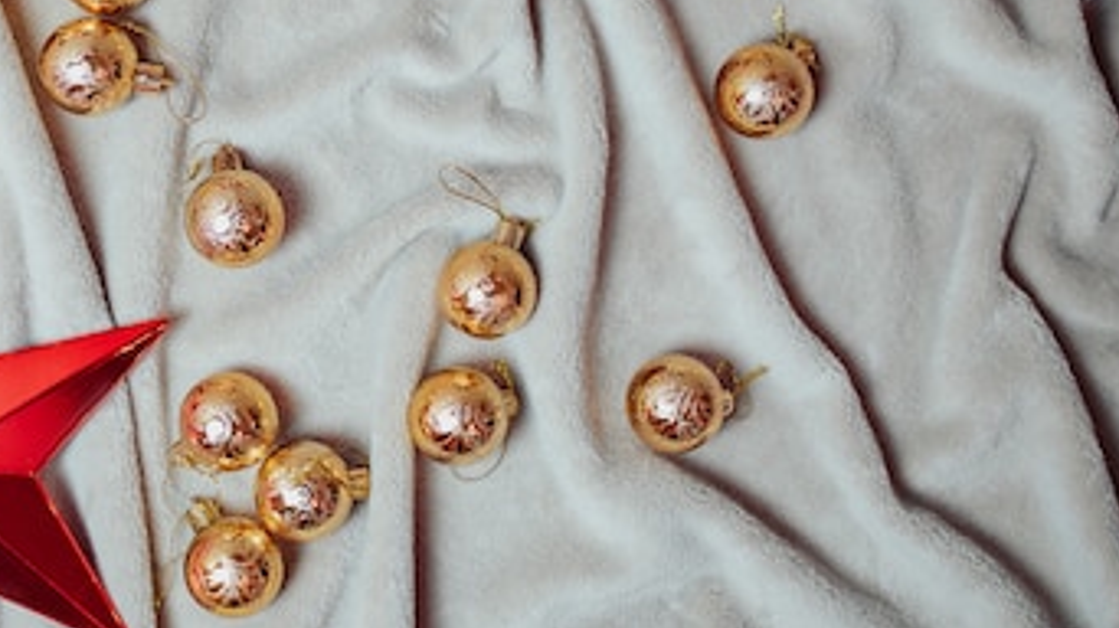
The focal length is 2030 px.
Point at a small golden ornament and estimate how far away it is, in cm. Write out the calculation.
Position in the image: (485, 269)
Edge pixels: (472, 174), (492, 338)
Apparent size = √((492 - 472)² + (338 - 174)²) = 165 px
Actual size ≈ 4.8 cm
Depth = focal length · actual size / apparent size = 2030 · 4.8 / 165 = 59.1 cm
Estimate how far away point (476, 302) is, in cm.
58.7
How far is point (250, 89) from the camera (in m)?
0.60
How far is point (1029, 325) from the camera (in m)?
0.61
